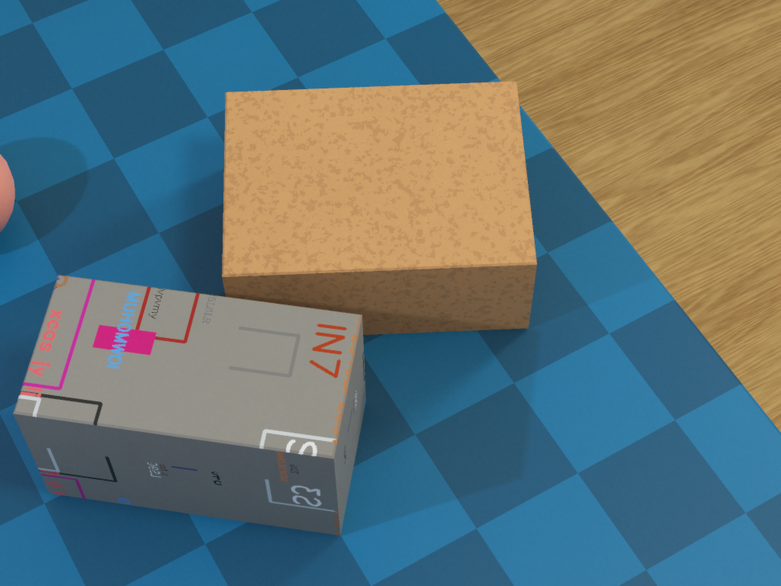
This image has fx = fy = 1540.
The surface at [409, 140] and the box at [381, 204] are 3.7cm apart.
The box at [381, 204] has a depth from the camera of 66.8cm.
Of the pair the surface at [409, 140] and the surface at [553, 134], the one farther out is the surface at [553, 134].
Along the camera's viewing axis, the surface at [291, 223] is 66.3cm out.
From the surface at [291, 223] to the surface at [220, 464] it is 11.7cm.
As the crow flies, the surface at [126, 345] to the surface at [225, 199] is 9.3cm.
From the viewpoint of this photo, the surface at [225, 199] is 67.0cm away.
